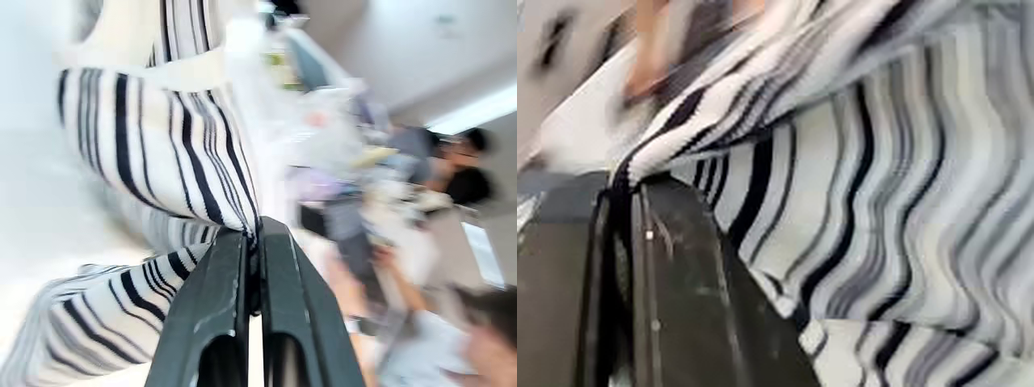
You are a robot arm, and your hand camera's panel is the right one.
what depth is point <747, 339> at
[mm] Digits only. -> 64
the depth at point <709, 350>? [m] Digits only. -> 0.061
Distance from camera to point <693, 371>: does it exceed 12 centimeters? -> No.
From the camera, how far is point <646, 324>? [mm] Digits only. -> 62
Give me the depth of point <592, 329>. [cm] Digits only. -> 6.2
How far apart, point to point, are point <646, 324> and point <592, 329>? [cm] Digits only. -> 0.6
